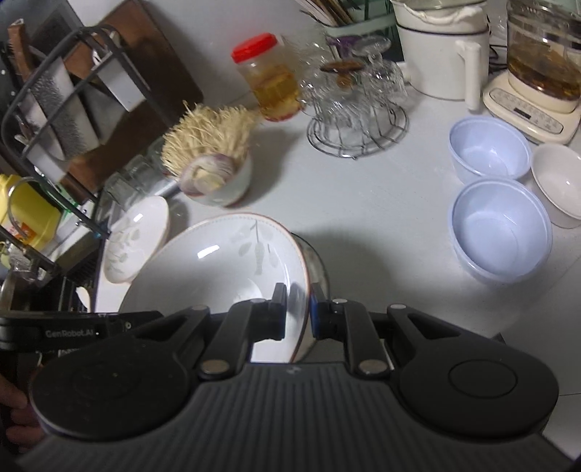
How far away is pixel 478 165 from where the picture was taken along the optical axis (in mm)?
296

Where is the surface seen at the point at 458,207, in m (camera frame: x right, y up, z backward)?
(0.168, 0.015, -0.238)

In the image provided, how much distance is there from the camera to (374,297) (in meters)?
0.26

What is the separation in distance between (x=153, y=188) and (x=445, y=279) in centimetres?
56.4

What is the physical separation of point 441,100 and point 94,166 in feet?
2.36

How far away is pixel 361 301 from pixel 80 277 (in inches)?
30.04

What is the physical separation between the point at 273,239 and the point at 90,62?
1.439 feet

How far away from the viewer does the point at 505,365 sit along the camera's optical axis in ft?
0.15

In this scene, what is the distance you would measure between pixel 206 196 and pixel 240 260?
185 millimetres

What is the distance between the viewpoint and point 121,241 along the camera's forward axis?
463 millimetres

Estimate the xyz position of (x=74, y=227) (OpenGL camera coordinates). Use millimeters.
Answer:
(-700, -16, -644)

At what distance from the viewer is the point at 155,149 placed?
483 millimetres

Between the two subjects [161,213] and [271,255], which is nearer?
[271,255]

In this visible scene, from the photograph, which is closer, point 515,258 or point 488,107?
point 515,258

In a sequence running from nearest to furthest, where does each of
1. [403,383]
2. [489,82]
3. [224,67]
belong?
[403,383], [489,82], [224,67]

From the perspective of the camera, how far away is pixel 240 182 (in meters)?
0.36

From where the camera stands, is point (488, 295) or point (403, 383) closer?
point (403, 383)

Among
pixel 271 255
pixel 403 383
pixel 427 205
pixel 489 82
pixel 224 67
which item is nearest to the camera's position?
pixel 403 383

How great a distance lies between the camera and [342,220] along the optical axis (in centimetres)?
32.8

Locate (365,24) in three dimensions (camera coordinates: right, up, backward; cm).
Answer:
(13.1, 36.5, -38.5)

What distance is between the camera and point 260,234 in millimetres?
187

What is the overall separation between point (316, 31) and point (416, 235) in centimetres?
40.9

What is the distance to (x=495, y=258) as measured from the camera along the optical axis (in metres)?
0.23
